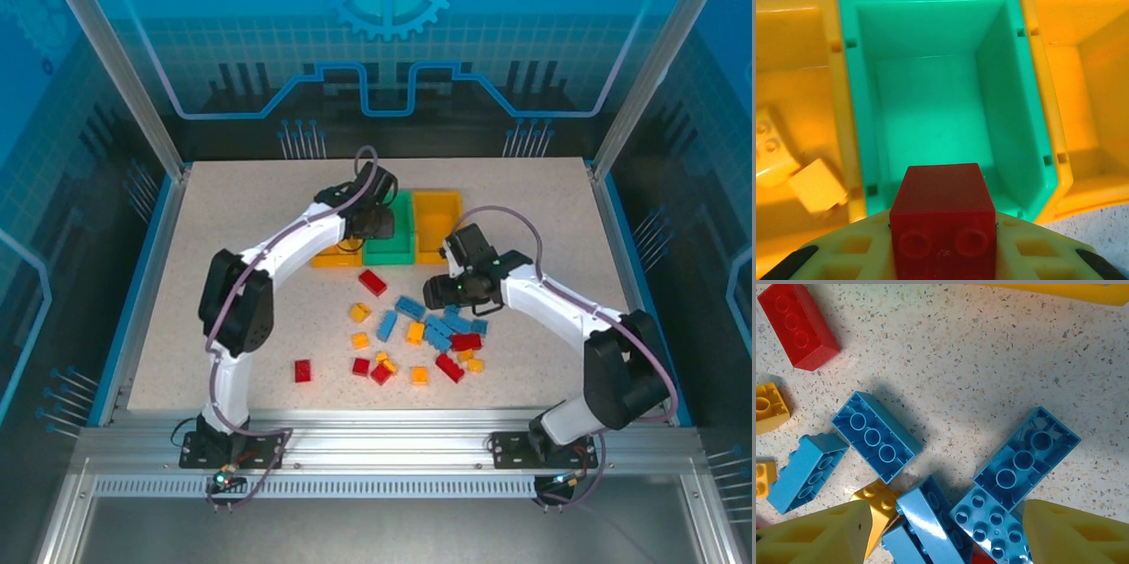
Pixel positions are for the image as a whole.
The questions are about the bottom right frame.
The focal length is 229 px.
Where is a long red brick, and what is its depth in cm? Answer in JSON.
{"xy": [796, 325], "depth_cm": 17.2}
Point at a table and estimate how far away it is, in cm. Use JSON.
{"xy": [988, 342], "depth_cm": 16.5}
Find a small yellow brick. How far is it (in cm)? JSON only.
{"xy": [881, 502], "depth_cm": 16.1}
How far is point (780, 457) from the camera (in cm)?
20.9
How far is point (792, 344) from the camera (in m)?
0.17
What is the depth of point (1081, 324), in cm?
15.2
